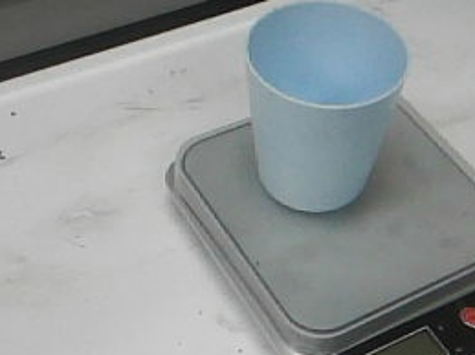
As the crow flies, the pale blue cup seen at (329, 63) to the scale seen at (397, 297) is 0.120 m.
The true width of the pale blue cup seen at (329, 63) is 0.065 m.
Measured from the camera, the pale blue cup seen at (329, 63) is 0.441 m away.
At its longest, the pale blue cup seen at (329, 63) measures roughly 0.099 m.
